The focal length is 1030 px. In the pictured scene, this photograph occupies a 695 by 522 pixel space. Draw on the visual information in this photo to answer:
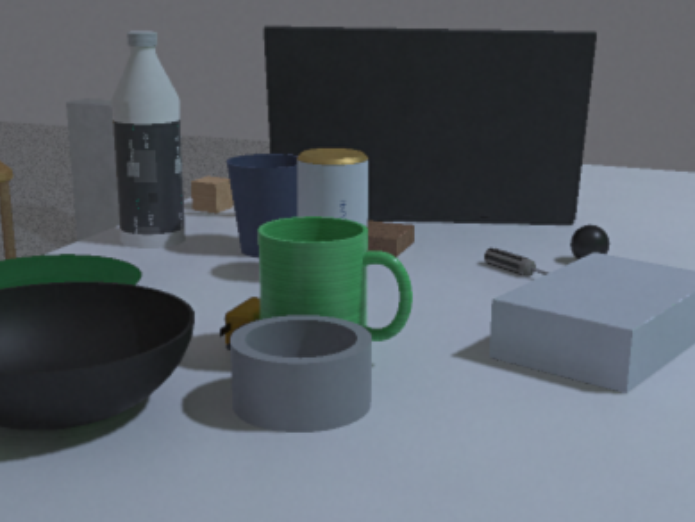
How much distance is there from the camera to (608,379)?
736mm

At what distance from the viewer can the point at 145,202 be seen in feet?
3.588

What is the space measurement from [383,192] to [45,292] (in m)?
0.523

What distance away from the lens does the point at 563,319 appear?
29.50 inches

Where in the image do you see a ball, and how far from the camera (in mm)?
(588, 242), 1038 mm

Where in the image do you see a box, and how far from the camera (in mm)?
(604, 320), 736 mm

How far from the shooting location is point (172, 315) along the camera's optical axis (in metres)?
0.748

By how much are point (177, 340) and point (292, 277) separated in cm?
11.2

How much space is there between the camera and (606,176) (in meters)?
1.517

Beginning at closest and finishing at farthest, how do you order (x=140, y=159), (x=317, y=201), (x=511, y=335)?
(x=511, y=335) < (x=317, y=201) < (x=140, y=159)

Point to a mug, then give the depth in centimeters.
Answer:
[324,272], 74.0 centimeters

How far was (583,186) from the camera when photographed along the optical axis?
1.440 m

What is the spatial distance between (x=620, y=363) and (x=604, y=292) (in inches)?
3.52

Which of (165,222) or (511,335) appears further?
(165,222)

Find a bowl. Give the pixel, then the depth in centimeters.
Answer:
(49, 344), 76.8 centimeters

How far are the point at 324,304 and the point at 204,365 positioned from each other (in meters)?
0.108

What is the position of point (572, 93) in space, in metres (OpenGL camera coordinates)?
(0.248, 0.184, -1.141)

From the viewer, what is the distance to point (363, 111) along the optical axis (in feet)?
3.834

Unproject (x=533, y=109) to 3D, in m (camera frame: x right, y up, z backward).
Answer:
(0.207, 0.168, -1.153)

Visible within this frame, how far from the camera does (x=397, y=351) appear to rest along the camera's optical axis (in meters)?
0.812
